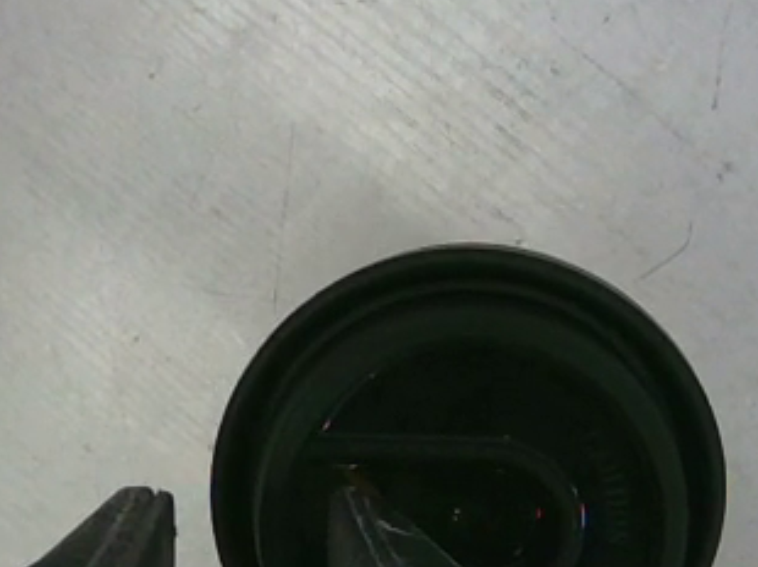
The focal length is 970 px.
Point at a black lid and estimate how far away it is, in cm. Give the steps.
Pixel: (482, 384)
Endpoints: (215, 490), (718, 434)
Size in pixels = √((718 − 215)² + (490 − 434)²) = 506 px
Real size ≈ 8.5 cm
Distance = focal length × real size / size in pixels = 970 × 8.5 / 506 = 16.3 cm
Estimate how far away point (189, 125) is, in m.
0.257
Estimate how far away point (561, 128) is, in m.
0.245
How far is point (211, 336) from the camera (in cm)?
26.5
